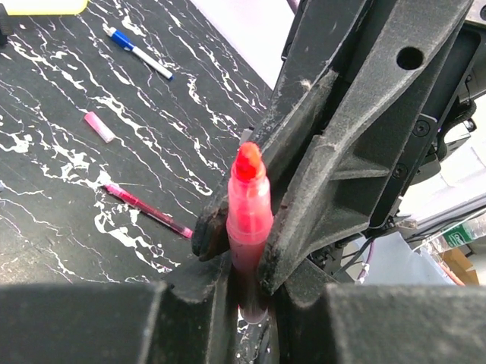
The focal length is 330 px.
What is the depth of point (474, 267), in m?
2.684
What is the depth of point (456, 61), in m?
0.126
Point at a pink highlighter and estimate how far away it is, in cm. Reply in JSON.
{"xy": [248, 224], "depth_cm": 7.6}
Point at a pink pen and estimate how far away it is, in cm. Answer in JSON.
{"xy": [117, 191], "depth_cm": 36.2}
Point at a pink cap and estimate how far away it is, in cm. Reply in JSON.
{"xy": [92, 119], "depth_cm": 38.7}
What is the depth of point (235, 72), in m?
0.686
